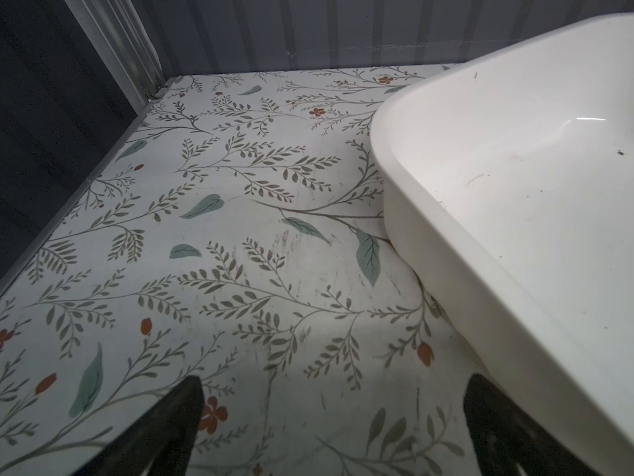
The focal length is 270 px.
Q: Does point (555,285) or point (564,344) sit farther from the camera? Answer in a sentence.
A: Point (555,285) lies farther out.
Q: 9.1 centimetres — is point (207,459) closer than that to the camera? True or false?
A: False.
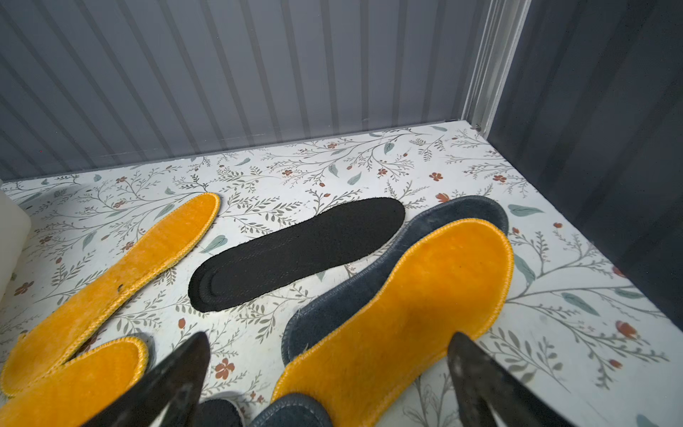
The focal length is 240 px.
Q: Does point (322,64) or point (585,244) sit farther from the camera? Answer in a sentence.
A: Point (322,64) lies farther out.
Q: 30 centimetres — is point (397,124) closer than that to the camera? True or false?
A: False.
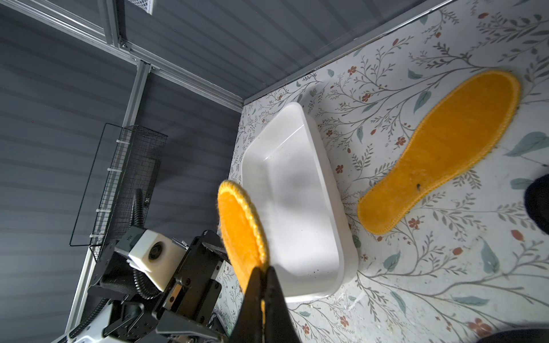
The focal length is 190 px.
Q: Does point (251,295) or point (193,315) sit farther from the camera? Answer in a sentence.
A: Point (193,315) lies farther out.
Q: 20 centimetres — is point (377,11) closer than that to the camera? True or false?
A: False.
